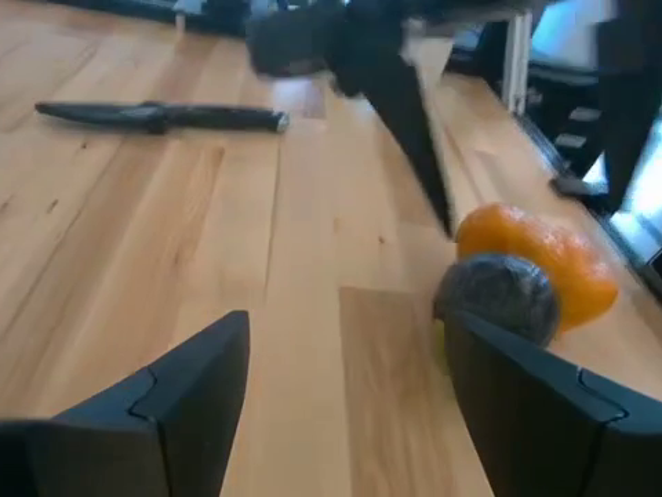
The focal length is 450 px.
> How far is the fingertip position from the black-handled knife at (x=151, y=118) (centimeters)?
31.1cm
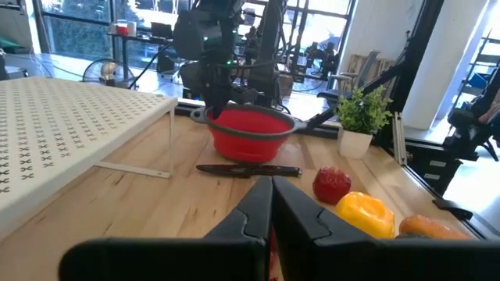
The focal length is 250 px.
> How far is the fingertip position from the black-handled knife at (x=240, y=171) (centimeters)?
34.7cm
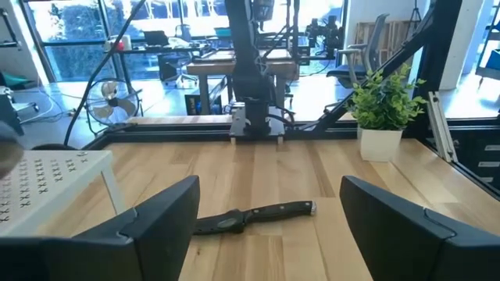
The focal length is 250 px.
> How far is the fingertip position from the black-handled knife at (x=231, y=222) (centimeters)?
23.7cm
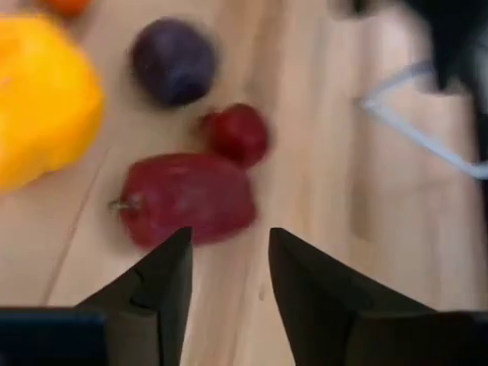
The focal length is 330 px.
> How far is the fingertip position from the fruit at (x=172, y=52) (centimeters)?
14.4cm
